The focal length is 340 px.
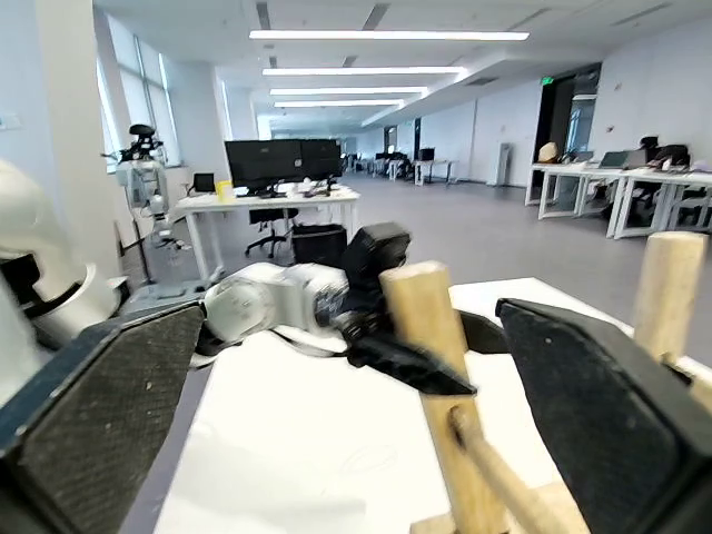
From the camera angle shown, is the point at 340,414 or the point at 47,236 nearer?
the point at 47,236

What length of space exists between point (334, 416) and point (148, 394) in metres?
0.406

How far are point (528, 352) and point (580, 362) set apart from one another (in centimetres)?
2.0

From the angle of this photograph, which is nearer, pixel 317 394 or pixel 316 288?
pixel 316 288

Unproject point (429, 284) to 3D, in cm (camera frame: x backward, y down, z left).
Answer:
(-22.0, -0.3, -5.1)

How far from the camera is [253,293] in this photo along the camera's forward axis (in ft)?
1.038

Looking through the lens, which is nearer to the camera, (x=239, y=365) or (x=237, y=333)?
(x=237, y=333)

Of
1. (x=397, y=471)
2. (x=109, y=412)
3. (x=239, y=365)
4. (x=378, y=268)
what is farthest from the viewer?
(x=239, y=365)

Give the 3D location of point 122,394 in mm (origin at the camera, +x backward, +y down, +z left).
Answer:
(-66, 21, 45)

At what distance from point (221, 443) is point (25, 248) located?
289 mm

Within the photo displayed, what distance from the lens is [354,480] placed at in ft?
1.201

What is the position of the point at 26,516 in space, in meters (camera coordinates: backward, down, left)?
(-0.050, 0.035, 0.050)

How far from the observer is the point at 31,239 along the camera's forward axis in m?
0.267

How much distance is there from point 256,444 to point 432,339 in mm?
305

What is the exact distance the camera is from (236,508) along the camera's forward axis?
342 mm

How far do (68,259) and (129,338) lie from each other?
318 millimetres

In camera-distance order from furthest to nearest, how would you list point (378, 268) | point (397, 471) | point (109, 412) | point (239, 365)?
point (239, 365), point (397, 471), point (378, 268), point (109, 412)

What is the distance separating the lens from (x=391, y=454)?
0.393 metres

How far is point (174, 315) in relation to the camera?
0.296 feet

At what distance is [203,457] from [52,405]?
0.413 m

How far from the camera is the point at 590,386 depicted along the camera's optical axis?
0.061m

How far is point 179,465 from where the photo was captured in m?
0.395

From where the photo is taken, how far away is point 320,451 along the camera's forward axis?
40.3 cm
